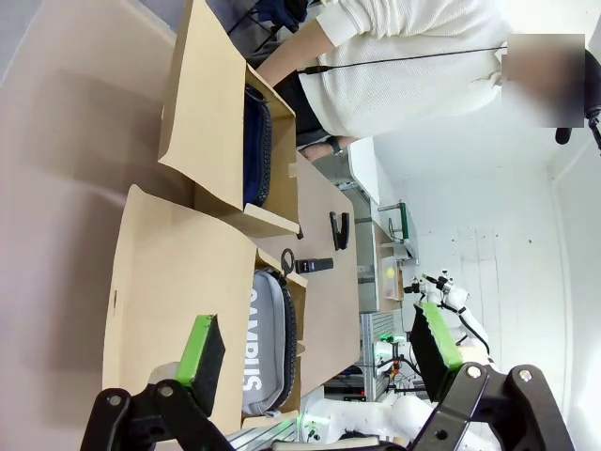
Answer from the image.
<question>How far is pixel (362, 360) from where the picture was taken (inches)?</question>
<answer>77.4 inches</answer>
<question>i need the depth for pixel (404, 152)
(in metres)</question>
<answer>3.279 metres</answer>
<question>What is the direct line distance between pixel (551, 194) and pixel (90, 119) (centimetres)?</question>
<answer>400.8 centimetres</answer>
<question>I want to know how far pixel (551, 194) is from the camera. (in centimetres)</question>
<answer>299.4 centimetres</answer>
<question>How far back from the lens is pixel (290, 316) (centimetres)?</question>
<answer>50.3 centimetres</answer>
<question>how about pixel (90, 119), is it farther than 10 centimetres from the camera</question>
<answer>Yes</answer>
